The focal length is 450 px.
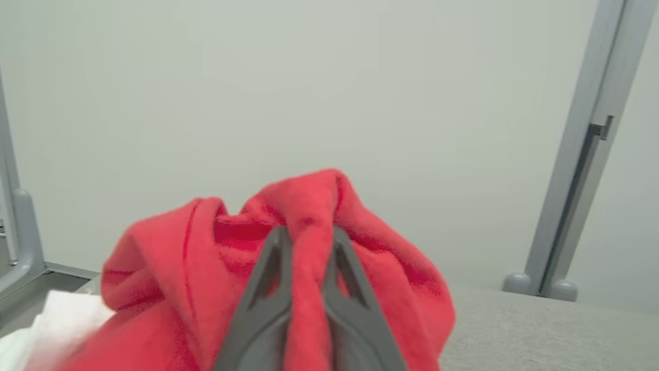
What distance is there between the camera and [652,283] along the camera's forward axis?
67.4cm

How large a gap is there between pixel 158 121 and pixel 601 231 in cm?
72.9

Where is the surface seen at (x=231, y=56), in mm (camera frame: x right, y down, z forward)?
(-153, -200, 704)

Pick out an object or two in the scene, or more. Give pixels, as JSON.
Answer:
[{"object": "garment", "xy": [306, 296]}]

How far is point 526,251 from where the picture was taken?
0.702 metres

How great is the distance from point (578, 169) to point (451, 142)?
189mm

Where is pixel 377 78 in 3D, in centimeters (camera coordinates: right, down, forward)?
(7.0, -15.6, 66.8)

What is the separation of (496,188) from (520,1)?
0.852ft

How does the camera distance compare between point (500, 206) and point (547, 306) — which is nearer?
point (547, 306)

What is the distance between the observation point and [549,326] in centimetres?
37.9

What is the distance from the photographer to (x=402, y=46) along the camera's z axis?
648 mm

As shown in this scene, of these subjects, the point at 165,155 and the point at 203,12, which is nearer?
the point at 203,12

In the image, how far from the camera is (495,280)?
726 mm

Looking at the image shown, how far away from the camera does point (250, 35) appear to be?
2.257ft

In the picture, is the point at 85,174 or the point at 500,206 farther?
the point at 85,174

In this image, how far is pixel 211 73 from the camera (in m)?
0.720

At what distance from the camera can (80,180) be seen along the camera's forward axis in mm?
842

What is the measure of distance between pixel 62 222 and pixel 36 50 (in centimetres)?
33.4
